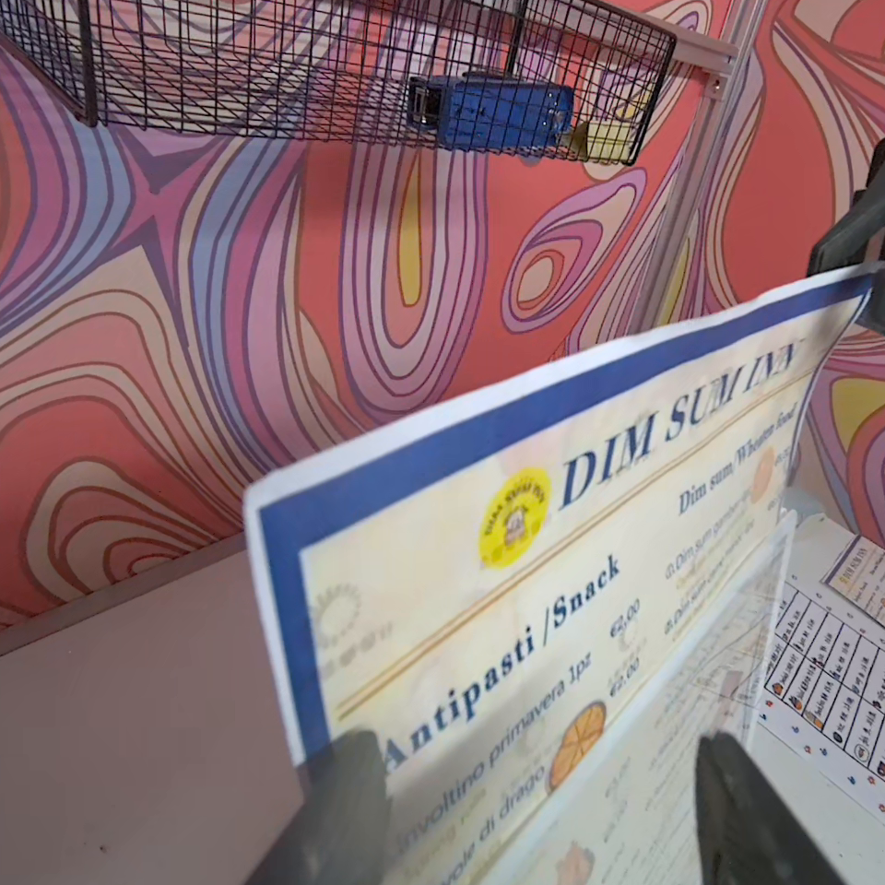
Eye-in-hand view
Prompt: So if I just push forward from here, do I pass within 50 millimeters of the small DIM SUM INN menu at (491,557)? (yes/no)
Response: Yes

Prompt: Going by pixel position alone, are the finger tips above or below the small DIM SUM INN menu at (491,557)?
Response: Below

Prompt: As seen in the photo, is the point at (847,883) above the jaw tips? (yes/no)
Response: No

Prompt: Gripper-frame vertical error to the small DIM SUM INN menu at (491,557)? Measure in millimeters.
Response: 25 millimeters up

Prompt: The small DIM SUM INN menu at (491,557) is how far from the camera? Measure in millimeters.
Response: 99 millimeters

